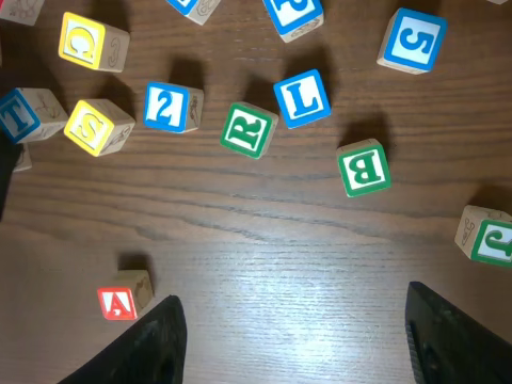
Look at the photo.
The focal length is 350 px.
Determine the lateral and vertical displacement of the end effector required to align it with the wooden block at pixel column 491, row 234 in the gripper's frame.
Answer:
Right 5.4 inches, then down 2.0 inches.
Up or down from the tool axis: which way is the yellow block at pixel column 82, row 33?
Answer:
Up.
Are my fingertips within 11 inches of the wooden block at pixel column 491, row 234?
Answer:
Yes.
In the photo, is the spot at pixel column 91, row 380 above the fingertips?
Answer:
No.
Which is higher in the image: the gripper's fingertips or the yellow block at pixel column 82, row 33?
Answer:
The yellow block at pixel column 82, row 33.
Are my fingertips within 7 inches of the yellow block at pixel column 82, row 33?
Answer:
No.
